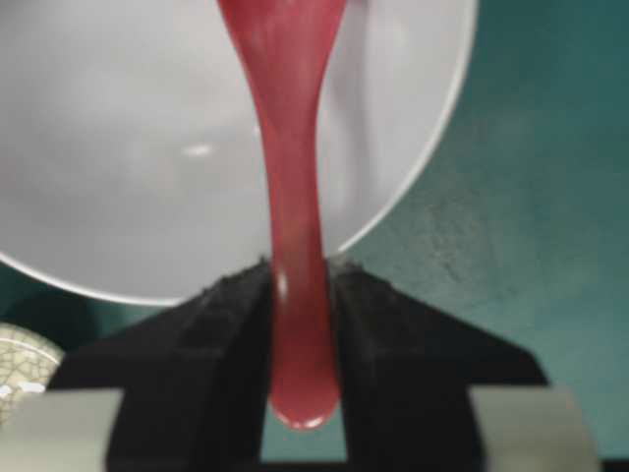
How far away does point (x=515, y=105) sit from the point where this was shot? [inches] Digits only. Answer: 9.4
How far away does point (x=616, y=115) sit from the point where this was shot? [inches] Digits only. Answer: 9.6
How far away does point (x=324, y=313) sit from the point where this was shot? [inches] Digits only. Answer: 6.1
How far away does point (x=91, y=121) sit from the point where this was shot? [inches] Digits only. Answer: 8.5
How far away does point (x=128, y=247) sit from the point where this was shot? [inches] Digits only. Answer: 8.0
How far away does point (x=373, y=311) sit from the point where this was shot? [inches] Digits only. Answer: 4.3
